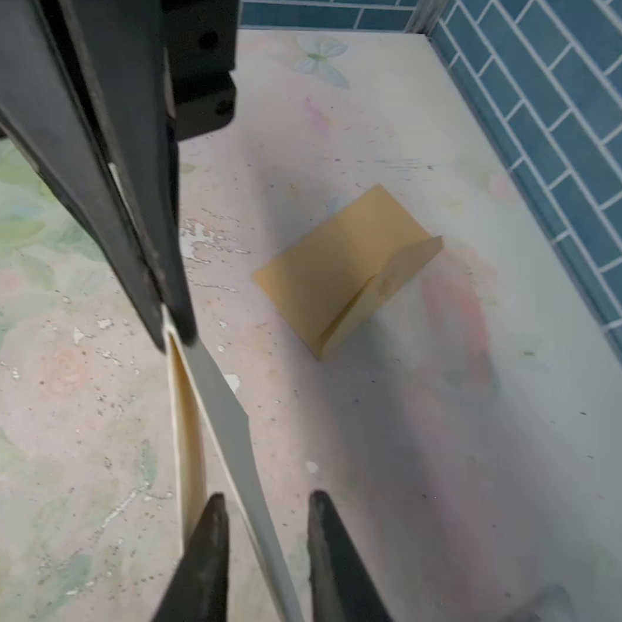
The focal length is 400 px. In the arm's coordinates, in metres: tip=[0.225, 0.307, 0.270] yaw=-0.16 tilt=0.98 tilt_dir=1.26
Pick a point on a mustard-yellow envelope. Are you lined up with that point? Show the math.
Mustard-yellow envelope: at (342, 266)
Where the gripper would land if lowered vertically: (190, 515)
Error right in the image: about 0.152 m
Error up in the image: about 0.230 m
Image right, in the arm's axes = (cos(yaw), sin(yaw)) = (cos(-0.16), sin(-0.16)) = (0.987, -0.159)
Image up, in the arm's axes = (-sin(yaw), cos(yaw)) = (0.159, 0.987)
Move = error right * image right + error up * image up = 0.152 * (0.987, -0.159) + 0.230 * (0.159, 0.987) = (0.187, 0.203) m
Goal = tip + move = (0.225, 0.307) + (0.187, 0.203) = (0.412, 0.510) m
Length of the move = sqrt(0.187^2 + 0.203^2) = 0.276 m
Lined up (within 0.02 m)? 0.276 >= 0.02, so no
